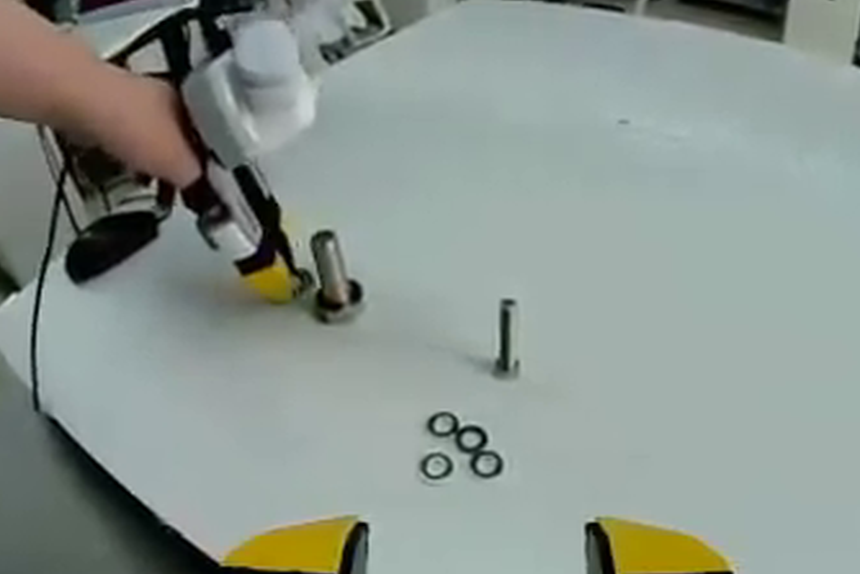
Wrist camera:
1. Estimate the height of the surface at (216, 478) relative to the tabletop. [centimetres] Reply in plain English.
Its height is 0.0 cm.
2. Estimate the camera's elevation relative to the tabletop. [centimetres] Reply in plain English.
It's 27.7 cm up.
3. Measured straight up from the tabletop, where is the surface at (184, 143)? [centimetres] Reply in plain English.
It's 15.2 cm up.
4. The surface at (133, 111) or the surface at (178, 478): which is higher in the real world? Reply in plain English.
It's the surface at (133, 111).
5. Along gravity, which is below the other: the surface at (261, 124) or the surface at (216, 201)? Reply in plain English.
The surface at (216, 201) is lower.
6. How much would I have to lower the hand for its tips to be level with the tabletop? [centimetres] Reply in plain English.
The tips are 15.0 cm up.
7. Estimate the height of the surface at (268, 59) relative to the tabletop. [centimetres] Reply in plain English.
Its height is 19.2 cm.
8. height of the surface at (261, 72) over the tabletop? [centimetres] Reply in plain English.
Its height is 18.7 cm.
